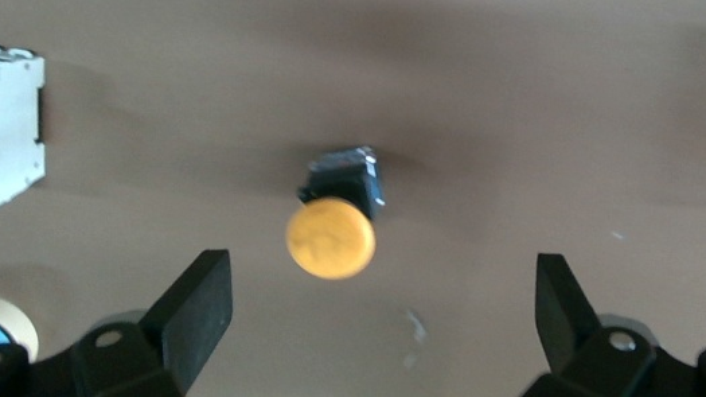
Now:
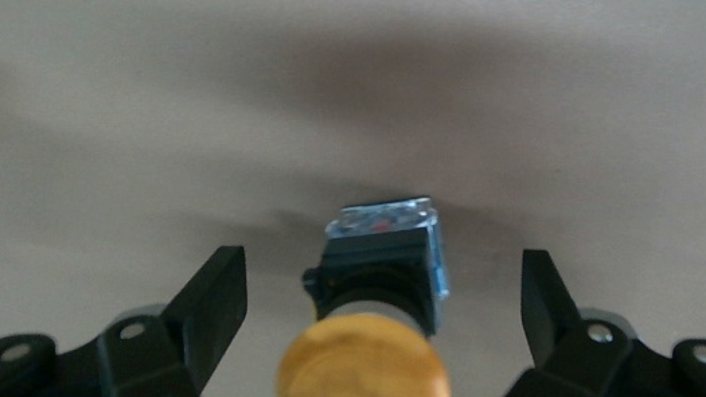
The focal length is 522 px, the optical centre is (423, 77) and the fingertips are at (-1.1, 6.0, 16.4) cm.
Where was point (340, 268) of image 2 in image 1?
[318, 186]
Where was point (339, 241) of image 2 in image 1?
[317, 172]
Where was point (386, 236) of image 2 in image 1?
[344, 168]
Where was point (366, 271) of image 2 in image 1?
[332, 187]
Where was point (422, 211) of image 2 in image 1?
[367, 156]
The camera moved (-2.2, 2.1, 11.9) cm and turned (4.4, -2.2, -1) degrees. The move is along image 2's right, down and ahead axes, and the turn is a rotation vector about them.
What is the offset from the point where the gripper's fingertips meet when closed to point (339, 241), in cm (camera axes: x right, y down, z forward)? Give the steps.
Match in image 1: (317, 172)
Lens distortion: small, but the shift is too small to rely on once the turn is undone
Depth by eye ≈ 15.8 cm
Right of the camera = (x − centre x) × depth / focal length = (339 − 423) × 15.8 / 522 = -2.5 cm
Down from the camera = (y − centre y) × depth / focal length = (241 − 77) × 15.8 / 522 = 5.0 cm
From the fingertips = (right, down, depth) − fingertips = (-2.5, 5.0, 15.8) − (-1.1, 6.0, 16.4) = (-1.4, -1.0, -0.6) cm
Is that point where the fingertips would close? maybe
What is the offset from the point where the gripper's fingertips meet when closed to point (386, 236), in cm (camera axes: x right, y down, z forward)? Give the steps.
Match in image 1: (344, 168)
Lens distortion: small
With the camera's turn undone = (344, 168) rotated by (-4.4, 2.2, 1) degrees = (361, 208)
Disparity in y = 208 − 236 = -28 px
Pixels from centre = 208 − 77 = 131 px
Depth = (focal length × move down − pixels from centre × move ahead) / disparity = (522 × 2.1 − 131 × 11.9) / (-28) = (1096.2 − 1558.9) / (-28) = -462.7 / (-28) = 16.5 cm
Right of the camera = (x − centre x) × depth / focal length = (386 − 423) × 16.5 / 522 = -1.2 cm
Down from the camera = (y − centre y) × depth / focal length = (236 − 77) × 16.5 / 522 = 5.0 cm
From the fingertips = (right, down, depth) − fingertips = (-1.2, 5.0, 16.5) − (-1.1, 6.0, 16.4) = (-0.1, -1.0, 0.1) cm
Is that point where the fingertips would close? yes
